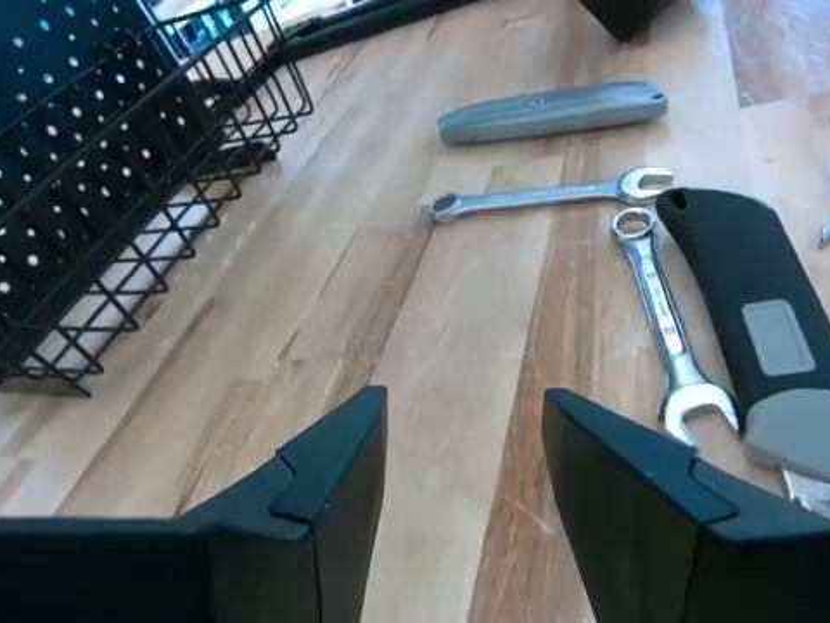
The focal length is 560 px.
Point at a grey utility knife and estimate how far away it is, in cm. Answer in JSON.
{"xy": [571, 109], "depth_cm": 32.6}
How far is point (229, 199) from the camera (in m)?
0.461
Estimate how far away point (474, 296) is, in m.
0.266
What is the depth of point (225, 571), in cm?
3.9
